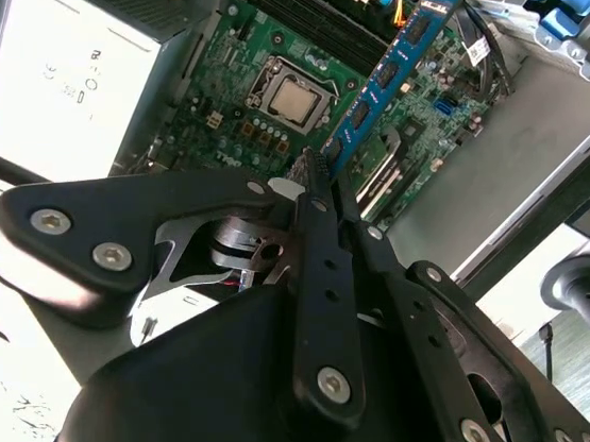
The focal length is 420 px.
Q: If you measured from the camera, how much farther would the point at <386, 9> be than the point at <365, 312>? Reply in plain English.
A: The depth gap between the point at <365, 312> and the farther point at <386, 9> is 20.9 centimetres.
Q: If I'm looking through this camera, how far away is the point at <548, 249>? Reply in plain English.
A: Seen from the camera, the point at <548, 249> lies at a depth of 47.9 centimetres.
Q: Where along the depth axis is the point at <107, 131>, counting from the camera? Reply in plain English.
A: The point at <107, 131> appears at a camera distance of 24.8 centimetres.
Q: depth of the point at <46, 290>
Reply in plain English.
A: The point at <46, 290> sits 7.2 centimetres from the camera.
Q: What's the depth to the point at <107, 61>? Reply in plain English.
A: From the viewpoint of this photo, the point at <107, 61> is 22.7 centimetres away.
